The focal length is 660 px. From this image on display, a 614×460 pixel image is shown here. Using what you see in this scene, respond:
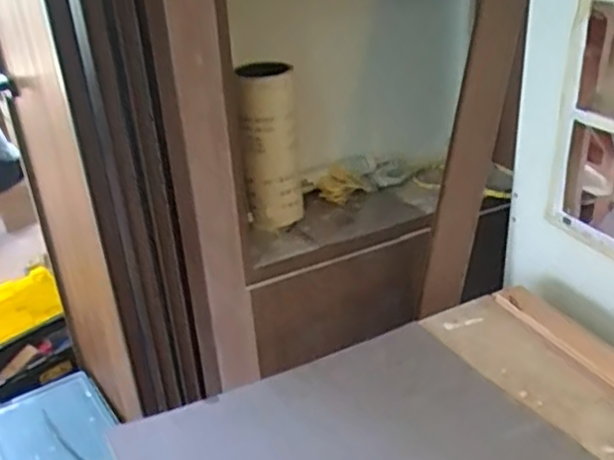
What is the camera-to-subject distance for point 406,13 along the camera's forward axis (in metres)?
1.544

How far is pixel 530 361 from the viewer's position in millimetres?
986

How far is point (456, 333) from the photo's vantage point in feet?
3.516

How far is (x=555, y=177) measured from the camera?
3.787 ft

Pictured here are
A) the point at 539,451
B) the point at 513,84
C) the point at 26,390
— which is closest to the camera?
the point at 539,451

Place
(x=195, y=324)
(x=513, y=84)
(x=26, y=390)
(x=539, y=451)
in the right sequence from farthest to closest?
(x=26, y=390), (x=195, y=324), (x=513, y=84), (x=539, y=451)

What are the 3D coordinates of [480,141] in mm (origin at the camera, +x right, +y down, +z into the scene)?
(320, -164, 1214)

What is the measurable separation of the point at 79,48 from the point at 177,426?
0.971 m

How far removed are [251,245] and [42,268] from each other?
1573 mm

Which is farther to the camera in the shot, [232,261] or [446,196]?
[232,261]

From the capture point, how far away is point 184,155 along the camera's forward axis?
1.498m

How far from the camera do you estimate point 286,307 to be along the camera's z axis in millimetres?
1306

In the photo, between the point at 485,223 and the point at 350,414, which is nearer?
the point at 350,414

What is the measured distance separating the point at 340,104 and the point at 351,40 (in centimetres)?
14.9

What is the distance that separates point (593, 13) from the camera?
99.7 centimetres

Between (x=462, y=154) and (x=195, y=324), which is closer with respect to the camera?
(x=462, y=154)

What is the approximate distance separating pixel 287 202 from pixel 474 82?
43.6 centimetres

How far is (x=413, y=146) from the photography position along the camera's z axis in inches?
68.73

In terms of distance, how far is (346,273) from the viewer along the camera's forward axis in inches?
52.43

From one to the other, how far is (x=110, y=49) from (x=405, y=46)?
2.292 feet

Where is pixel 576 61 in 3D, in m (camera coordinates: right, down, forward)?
(0.430, -0.268, 1.053)

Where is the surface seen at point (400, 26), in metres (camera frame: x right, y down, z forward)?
(0.220, -0.482, 1.554)

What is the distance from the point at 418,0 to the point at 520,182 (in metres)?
0.551
